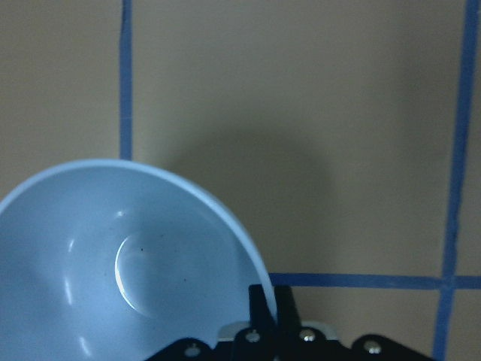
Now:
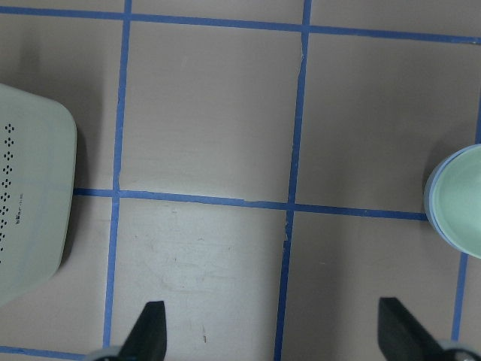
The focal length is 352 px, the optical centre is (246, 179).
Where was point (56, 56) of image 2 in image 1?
out of view
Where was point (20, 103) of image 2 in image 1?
out of view
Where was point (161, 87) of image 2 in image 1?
out of view
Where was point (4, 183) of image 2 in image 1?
out of view
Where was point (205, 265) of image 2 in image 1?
out of view
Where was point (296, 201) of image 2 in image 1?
hidden
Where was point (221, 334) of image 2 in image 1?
out of view
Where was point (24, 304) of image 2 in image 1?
out of view
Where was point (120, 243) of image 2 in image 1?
out of view
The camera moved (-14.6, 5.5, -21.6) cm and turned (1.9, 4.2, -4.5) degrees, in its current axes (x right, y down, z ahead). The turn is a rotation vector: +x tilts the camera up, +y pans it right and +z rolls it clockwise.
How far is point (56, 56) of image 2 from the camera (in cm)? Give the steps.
Match in image 1: out of view, so can't triangulate
Depth by eye ~ 46.4 cm
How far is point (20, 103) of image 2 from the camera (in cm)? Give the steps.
Match in image 1: out of view, so can't triangulate
Depth by eye ~ 35.5 cm
